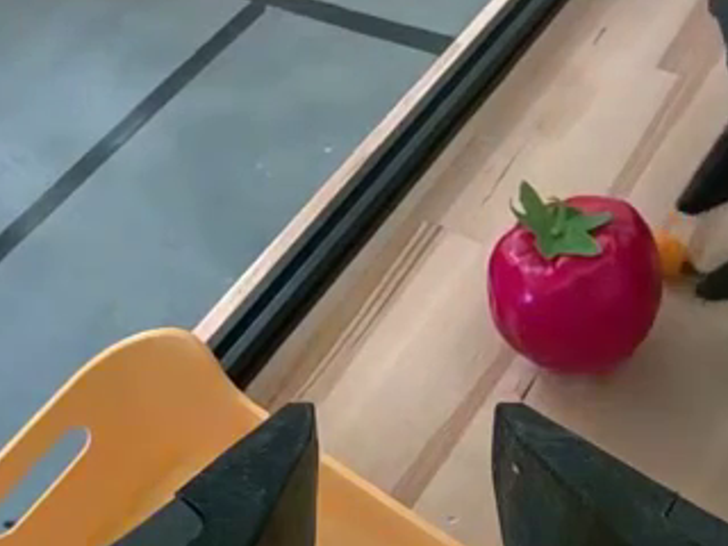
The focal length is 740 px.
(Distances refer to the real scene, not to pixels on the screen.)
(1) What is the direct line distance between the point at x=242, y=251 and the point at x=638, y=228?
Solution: About 53.7 in.
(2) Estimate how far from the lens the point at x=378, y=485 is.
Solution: About 11.5 in.
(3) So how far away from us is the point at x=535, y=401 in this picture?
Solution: About 11.9 in.
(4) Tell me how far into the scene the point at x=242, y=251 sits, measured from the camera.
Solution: About 62.5 in.
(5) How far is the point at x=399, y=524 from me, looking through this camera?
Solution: About 9.3 in.
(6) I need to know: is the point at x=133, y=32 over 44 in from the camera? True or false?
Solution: True.
